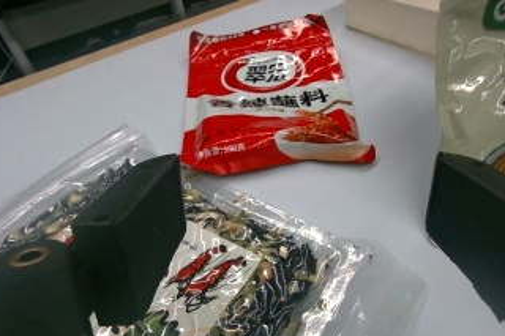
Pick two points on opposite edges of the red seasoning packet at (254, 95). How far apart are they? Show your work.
Actual size ≈ 15.4 cm
Edges: (187, 101), (346, 88)
Apparent size = sqrt((346 - 187)^2 + (101 - 88)^2) = 160 px
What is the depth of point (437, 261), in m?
0.21
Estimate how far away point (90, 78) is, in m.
0.38
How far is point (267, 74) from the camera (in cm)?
35.3
